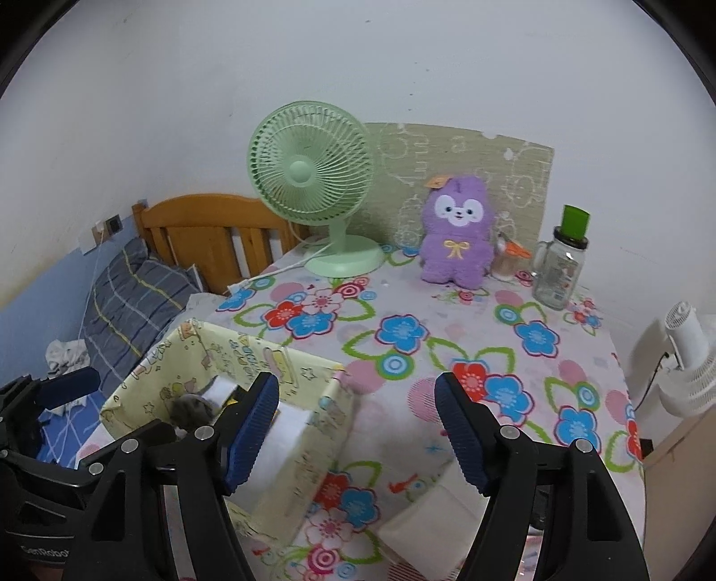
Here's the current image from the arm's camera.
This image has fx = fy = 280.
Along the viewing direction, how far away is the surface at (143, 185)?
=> Roughly 34.2 inches.
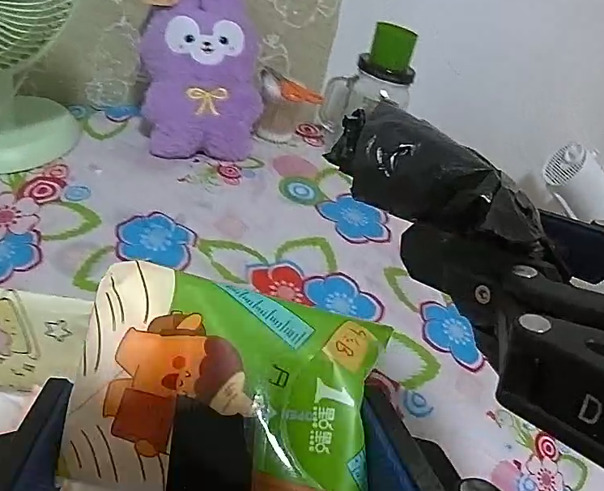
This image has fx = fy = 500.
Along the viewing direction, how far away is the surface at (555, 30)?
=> Roughly 28.3 inches.
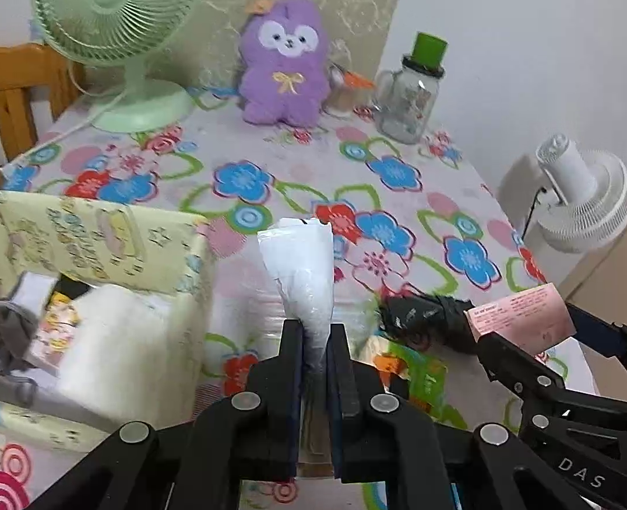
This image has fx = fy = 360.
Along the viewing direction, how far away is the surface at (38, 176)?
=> Roughly 13.7 inches.
